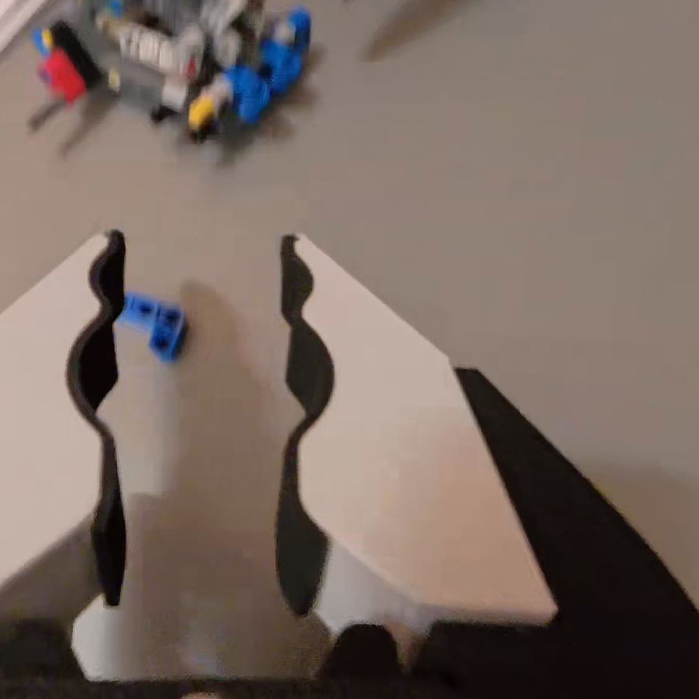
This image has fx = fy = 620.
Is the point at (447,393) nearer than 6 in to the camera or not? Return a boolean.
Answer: True
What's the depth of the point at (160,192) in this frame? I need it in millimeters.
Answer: 188
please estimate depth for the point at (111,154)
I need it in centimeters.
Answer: 19.1
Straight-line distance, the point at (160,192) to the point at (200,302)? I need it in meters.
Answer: 0.041
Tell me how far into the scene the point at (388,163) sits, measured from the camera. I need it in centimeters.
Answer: 19.8
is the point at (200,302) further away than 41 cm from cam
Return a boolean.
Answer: False
